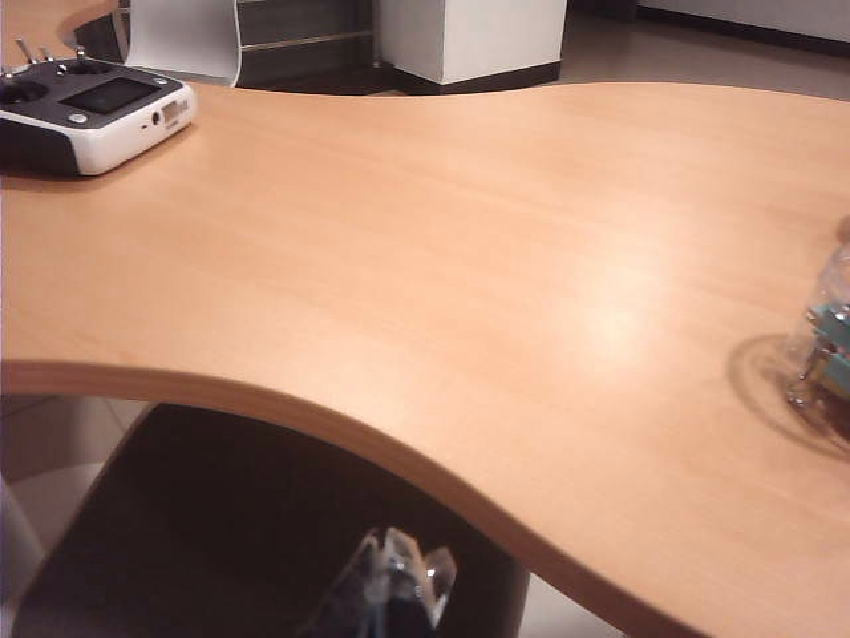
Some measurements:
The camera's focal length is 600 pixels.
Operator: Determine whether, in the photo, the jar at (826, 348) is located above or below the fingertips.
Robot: above
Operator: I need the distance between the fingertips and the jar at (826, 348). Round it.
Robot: 29 cm
